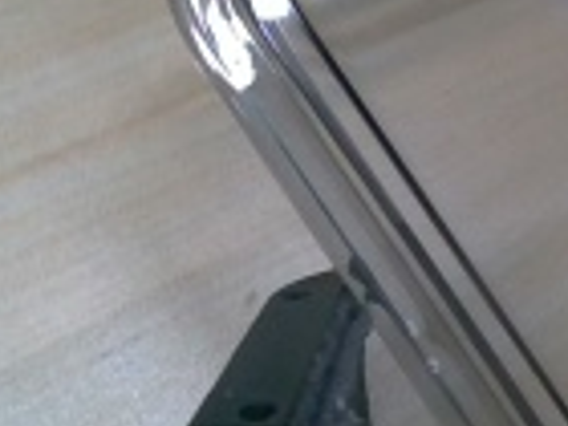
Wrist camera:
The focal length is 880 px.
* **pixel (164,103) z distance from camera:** 13.8 cm
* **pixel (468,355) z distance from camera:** 12.6 cm
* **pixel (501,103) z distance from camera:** 15.0 cm
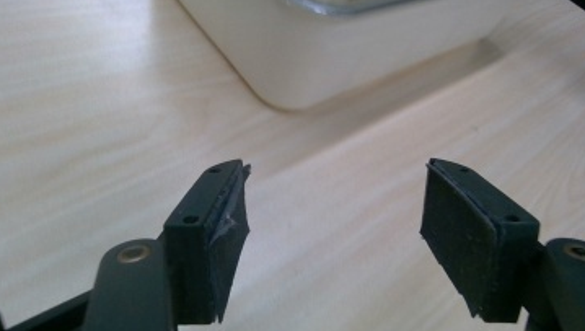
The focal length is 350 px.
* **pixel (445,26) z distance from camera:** 25.8 cm
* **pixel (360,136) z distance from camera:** 23.3 cm
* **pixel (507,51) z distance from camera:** 35.6 cm
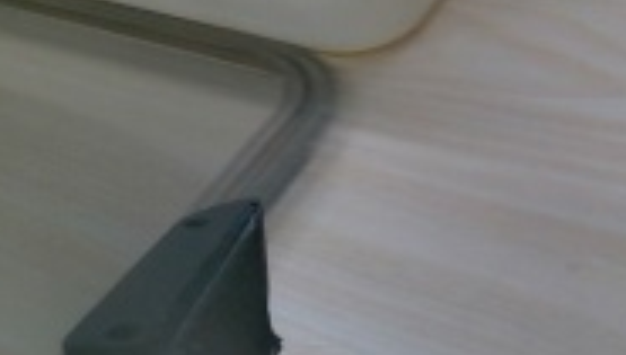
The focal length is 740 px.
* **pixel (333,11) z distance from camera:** 21.4 cm
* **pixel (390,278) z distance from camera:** 16.8 cm
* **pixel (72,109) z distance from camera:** 23.7 cm
